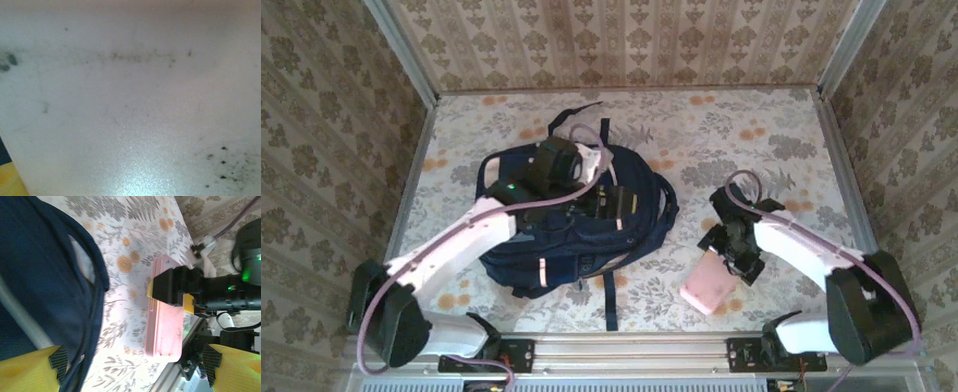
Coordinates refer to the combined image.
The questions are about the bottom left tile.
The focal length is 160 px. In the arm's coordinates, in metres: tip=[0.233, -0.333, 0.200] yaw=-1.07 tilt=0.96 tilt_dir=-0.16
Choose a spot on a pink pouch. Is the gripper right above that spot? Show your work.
Pink pouch: pixel (165, 326)
Going straight down, the gripper lands at: (75, 345)
Error right in the image ≈ 0.165 m
Error up in the image ≈ 0.024 m
Image right, in the arm's axes = (cos(yaw), sin(yaw)) = (cos(-1.07), sin(-1.07)) = (0.480, -0.877)
Image up, in the arm's axes = (-sin(yaw), cos(yaw)) = (0.877, 0.480)
Move = error right × image right + error up × image up = 0.165 × (0.480, -0.877) + 0.024 × (0.877, 0.480) = (0.100, -0.133) m
New position = tip + move = (0.233, -0.333) + (0.100, -0.133) = (0.333, -0.466) m
Length of the move = √(0.100² + (-0.133)²) = 0.166 m
Lined up (within 0.02 m)? 0.166 ≥ 0.02, so no
